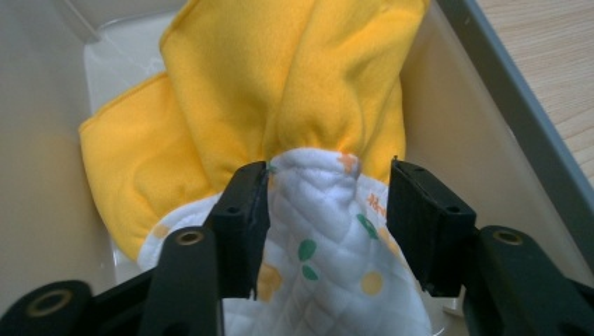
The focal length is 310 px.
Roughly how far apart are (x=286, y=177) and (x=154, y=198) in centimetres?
6.9

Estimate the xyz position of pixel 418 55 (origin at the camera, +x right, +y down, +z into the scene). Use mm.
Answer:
(58, -55, 146)

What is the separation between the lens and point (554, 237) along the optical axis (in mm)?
106

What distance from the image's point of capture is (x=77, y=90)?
179 millimetres

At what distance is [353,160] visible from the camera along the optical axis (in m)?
0.09

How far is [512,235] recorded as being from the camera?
0.07 m

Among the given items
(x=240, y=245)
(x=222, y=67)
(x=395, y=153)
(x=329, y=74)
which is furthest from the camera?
(x=395, y=153)

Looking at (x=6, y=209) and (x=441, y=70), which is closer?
(x=6, y=209)

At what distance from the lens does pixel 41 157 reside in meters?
0.13

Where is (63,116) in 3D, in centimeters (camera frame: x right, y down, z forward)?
(-12.3, -2.7, 15.8)

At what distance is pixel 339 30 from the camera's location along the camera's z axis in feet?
0.31

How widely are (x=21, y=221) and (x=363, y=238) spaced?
4.94 inches

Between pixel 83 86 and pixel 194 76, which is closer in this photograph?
pixel 194 76

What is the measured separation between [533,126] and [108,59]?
0.762 ft

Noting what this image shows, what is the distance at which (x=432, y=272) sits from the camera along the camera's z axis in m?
0.07

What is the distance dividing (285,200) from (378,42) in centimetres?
6.2

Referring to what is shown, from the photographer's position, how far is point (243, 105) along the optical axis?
0.12m

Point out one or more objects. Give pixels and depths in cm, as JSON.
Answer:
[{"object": "white quilted cloth", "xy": [322, 252], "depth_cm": 9.3}, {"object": "yellow cloth", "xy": [280, 90], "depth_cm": 9.7}]
